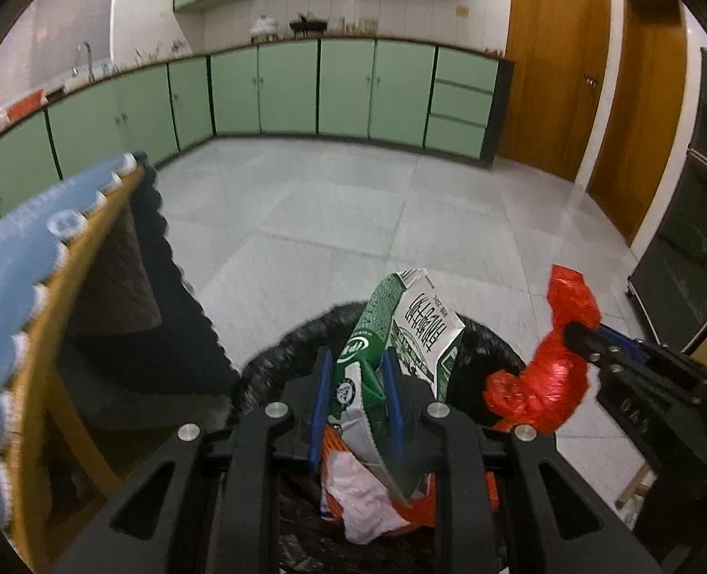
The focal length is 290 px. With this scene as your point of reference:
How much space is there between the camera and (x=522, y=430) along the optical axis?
6.7 centimetres

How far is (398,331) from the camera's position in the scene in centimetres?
16.0

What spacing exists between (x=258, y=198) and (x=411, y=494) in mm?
1287

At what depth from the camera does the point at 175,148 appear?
1626mm

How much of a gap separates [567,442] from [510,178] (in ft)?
5.511

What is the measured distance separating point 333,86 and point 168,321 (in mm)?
1798

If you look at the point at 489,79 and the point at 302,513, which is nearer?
the point at 302,513

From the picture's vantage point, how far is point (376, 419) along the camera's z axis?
0.345 feet

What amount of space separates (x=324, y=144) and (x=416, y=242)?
121.5 cm

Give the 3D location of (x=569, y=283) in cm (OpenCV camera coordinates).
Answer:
(12.8, -0.2, 13.8)

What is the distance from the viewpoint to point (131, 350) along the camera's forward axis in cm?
38.3

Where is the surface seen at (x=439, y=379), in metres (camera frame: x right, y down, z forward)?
(0.054, 0.059, 0.172)

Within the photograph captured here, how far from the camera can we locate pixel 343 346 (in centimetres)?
33.6

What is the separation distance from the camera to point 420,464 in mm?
68

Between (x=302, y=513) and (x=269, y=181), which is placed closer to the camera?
(x=302, y=513)

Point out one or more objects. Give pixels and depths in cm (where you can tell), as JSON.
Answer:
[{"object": "red bag", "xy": [549, 378]}, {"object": "black-lined trash bin", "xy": [271, 359], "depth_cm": 29.4}, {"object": "blue scalloped cloth", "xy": [30, 241]}]

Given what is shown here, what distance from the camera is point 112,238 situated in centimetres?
25.4

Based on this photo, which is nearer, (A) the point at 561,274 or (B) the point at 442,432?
(B) the point at 442,432
